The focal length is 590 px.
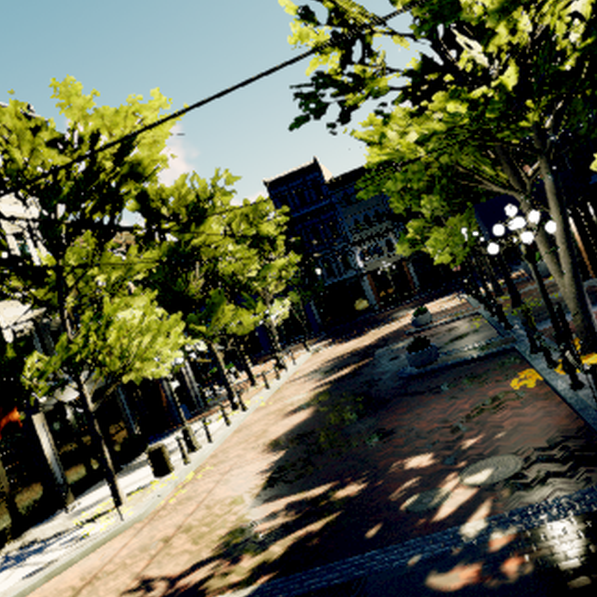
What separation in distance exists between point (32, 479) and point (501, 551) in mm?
15735

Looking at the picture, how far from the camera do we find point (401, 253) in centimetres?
4746

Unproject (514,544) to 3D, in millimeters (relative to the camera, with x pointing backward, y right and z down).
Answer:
(-7062, 2560, 2887)

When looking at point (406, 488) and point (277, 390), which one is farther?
point (277, 390)

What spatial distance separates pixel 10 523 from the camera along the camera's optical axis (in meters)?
17.2

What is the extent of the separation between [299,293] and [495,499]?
138 ft

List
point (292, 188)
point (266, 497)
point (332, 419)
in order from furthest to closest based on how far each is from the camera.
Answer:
point (292, 188) → point (332, 419) → point (266, 497)

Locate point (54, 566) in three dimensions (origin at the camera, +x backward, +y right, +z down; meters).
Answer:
(-12.98, -5.15, 5.66)

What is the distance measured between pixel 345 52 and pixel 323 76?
1.05m

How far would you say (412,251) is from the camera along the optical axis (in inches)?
1850

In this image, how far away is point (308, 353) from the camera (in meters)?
36.9

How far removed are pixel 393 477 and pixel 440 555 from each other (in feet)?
10.8

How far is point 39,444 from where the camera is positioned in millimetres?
18734

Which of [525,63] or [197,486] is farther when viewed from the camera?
[197,486]

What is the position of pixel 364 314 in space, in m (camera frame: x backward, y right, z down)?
(-51.87, 5.84, 1.30)

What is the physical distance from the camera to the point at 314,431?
16.7m

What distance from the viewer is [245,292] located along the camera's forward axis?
118 feet

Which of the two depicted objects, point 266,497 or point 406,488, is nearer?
point 406,488

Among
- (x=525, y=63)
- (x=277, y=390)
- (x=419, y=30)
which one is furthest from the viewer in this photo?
(x=277, y=390)

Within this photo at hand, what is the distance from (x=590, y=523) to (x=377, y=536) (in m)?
3.01

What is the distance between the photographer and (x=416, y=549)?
7860 millimetres

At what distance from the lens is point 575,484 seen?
25.9 feet

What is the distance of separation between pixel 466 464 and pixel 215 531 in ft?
16.4
